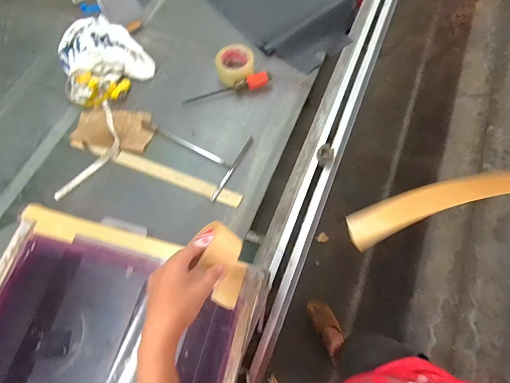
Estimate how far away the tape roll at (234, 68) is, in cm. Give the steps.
Edge pixels: (232, 44), (232, 86)
Real size parallel to the image plane ≈ 11.8 cm
Size in the image = 86 - 44 = 42 px
Focal length ≈ 310 px
Distance from the camera = focal length · real size / size in the image = 310 · 11.8 / 42 = 87.1 cm
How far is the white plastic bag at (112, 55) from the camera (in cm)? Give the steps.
Edge pixels: (60, 61), (154, 61)
Real size parallel to the image plane ≈ 26.3 cm
Size in the image = 154 - 60 = 94 px
Distance from the camera = focal length · real size / size in the image = 310 · 26.3 / 94 = 86.7 cm
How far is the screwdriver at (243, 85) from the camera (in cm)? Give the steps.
Edge pixels: (184, 104), (268, 72)
Real size parallel to the image plane ≈ 24.1 cm
Size in the image = √((268 - 184)² + (104 - 72)²) = 90 px
Distance from the camera = focal length · real size / size in the image = 310 · 24.1 / 90 = 83.0 cm
